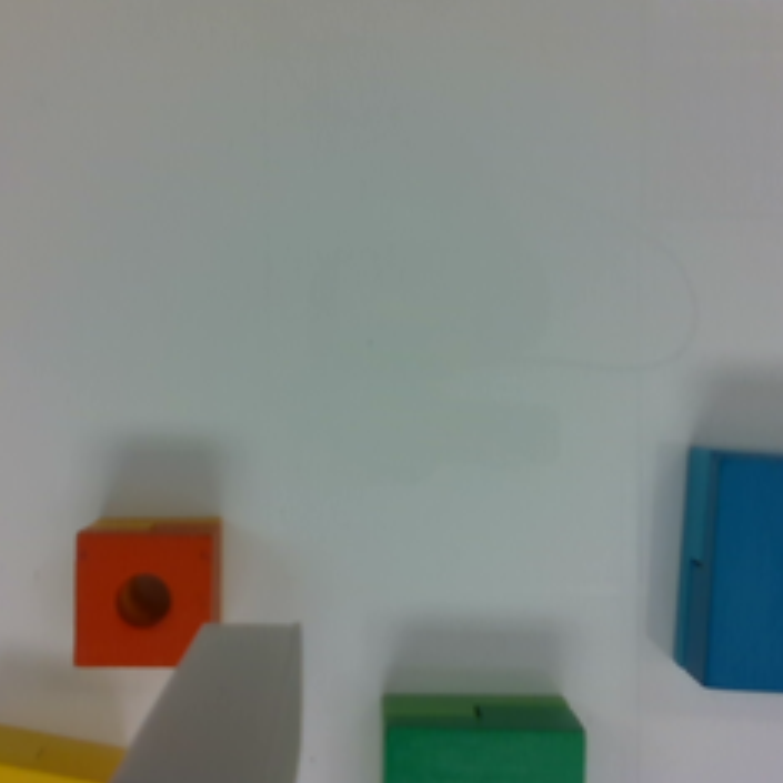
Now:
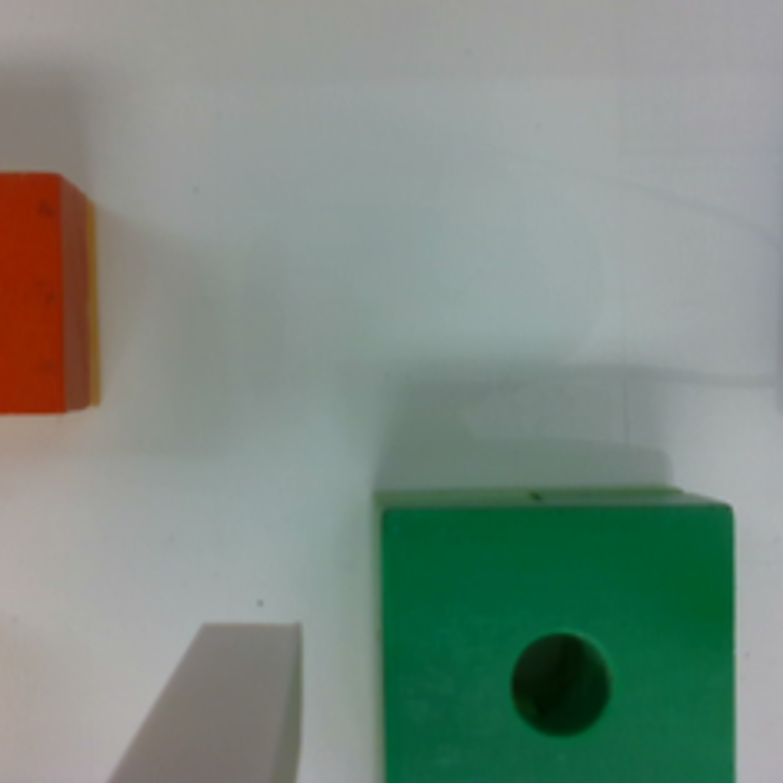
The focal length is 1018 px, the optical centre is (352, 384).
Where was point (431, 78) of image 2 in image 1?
[425, 448]
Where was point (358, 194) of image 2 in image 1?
[379, 516]
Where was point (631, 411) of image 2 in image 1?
[541, 652]
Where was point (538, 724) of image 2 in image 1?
out of view
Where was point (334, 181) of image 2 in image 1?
[365, 508]
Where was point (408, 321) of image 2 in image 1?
[407, 593]
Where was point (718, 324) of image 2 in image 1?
[596, 601]
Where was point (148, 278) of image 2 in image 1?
[252, 564]
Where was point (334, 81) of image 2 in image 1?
[367, 449]
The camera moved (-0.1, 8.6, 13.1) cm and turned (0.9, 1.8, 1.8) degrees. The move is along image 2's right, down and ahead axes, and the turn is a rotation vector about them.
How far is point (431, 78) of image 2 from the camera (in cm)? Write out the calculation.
Same point in image 1: (425, 448)
Lens distortion: small
With the camera's turn undone = (425, 448) rotated by (-0.9, -1.8, -1.8) degrees = (395, 462)
Parallax in y = 462 - 78 = 384 px
Pixels from centre = 462 - 384 = 78 px
Depth = (focal length * move down - pixels from centre * move ahead) / parallax = (1018 * 8.6 - 78 * 13.1) / 384 = (8754.8 - 1021.8) / 384 = 7733 / 384 = 20.1 cm
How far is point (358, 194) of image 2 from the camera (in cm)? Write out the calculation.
Same point in image 1: (379, 516)
Lens distortion: small
With the camera's turn undone = (379, 516) rotated by (-0.9, -1.8, -1.8) degrees = (351, 532)
Parallax in y = 532 - 194 = 338 px
Pixels from centre = 532 - 384 = 148 px
Depth = (focal length * move down - pixels from centre * move ahead) / parallax = (1018 * 8.6 - 148 * 13.1) / 338 = (8754.8 - 1938.8) / 338 = 6816 / 338 = 20.2 cm
